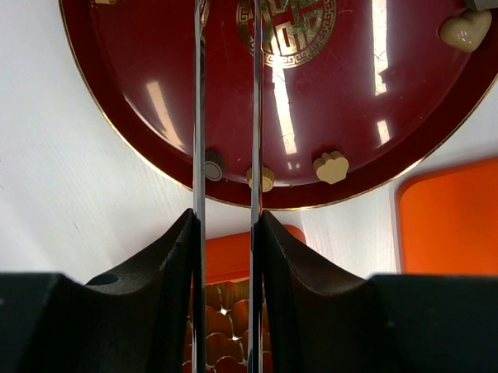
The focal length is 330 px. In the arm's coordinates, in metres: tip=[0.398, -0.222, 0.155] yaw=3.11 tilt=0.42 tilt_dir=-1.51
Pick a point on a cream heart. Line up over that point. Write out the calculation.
Cream heart: at (463, 32)
Spot straight below the gripper: (234, 126)
Offset right in the picture ~ 0.156 m
Offset up in the picture ~ 0.075 m
Picture right, in the arm's axes = (cos(yaw), sin(yaw)) = (cos(3.11), sin(3.11)) = (-1.000, 0.032)
Picture up, in the arm's axes = (-sin(yaw), cos(yaw)) = (-0.032, -1.000)
Move = offset right * picture right + offset up * picture up = 0.156 * (-1.000, 0.032) + 0.075 * (-0.032, -1.000) = (-0.158, -0.070) m
Goal = tip + move = (0.398, -0.222) + (-0.158, -0.070) = (0.240, -0.292) m
Distance to move = sqrt((-0.158)**2 + (-0.070)**2) = 0.173 m
Lined up before the move (within 0.02 m)? 0.173 >= 0.02, so no
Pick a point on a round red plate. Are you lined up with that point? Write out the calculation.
Round red plate: at (364, 83)
Spot straight below the gripper: (234, 126)
Offset right in the picture ~ 0.100 m
Offset up in the picture ~ 0.037 m
Picture right, in the arm's axes = (cos(yaw), sin(yaw)) = (cos(3.11), sin(3.11)) = (-1.000, 0.032)
Picture up, in the arm's axes = (-sin(yaw), cos(yaw)) = (-0.032, -1.000)
Move = offset right * picture right + offset up * picture up = 0.100 * (-1.000, 0.032) + 0.037 * (-0.032, -1.000) = (-0.101, -0.034) m
Goal = tip + move = (0.398, -0.222) + (-0.101, -0.034) = (0.297, -0.256) m
Distance to move = sqrt((-0.101)**2 + (-0.034)**2) = 0.107 m
Lined up (within 0.02 m)? 0.107 >= 0.02, so no
